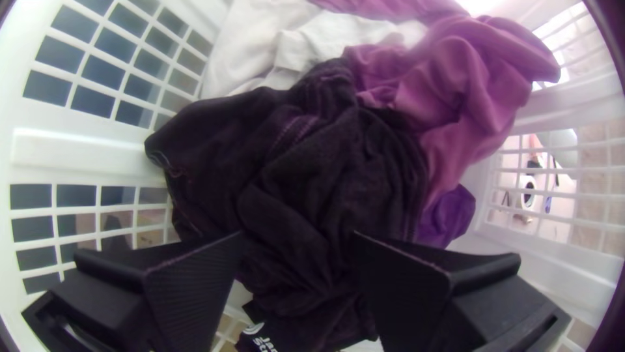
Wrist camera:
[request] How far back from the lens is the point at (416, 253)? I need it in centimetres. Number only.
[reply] 6
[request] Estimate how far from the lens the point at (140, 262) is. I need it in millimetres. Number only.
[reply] 45
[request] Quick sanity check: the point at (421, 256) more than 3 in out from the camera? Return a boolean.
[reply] false
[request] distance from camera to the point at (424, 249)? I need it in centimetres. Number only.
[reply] 6
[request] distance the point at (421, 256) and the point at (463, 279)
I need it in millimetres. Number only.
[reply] 19
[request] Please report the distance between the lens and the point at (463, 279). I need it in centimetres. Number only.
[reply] 4
